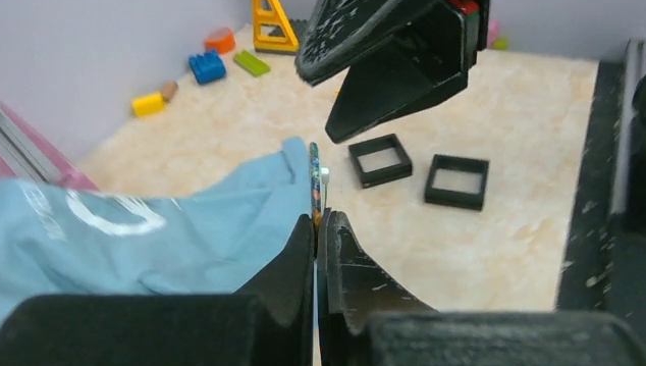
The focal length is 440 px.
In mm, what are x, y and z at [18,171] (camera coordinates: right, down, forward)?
(-368, -14, 529)

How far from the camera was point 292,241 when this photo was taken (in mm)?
119

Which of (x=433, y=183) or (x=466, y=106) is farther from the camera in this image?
(x=466, y=106)

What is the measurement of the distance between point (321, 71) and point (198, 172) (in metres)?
0.49

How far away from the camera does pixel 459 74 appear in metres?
0.24

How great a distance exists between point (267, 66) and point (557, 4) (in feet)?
1.69

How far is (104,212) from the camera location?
1.601 feet

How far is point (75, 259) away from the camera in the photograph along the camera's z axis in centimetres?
41.0

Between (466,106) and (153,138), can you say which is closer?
(466,106)

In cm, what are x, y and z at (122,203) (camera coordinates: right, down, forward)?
(-23.4, 2.3, 51.5)

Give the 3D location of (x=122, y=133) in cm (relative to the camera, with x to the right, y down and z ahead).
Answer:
(-34.5, -8.6, 75.4)

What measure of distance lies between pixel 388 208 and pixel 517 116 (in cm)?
24.7

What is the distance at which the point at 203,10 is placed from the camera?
2.836 ft

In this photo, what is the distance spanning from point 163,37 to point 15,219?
1.567 feet

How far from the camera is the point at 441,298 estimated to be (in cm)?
44.8

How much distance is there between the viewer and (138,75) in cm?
77.4

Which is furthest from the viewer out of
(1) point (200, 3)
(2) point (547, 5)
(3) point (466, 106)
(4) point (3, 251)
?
(1) point (200, 3)

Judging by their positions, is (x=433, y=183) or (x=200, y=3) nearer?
(x=433, y=183)

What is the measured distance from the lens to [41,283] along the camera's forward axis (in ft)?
1.37

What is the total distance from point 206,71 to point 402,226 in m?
0.50

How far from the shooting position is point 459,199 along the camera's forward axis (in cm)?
51.7

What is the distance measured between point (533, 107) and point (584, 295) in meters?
0.30

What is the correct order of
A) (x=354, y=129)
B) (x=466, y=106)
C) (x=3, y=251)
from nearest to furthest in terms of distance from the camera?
(x=354, y=129) → (x=3, y=251) → (x=466, y=106)
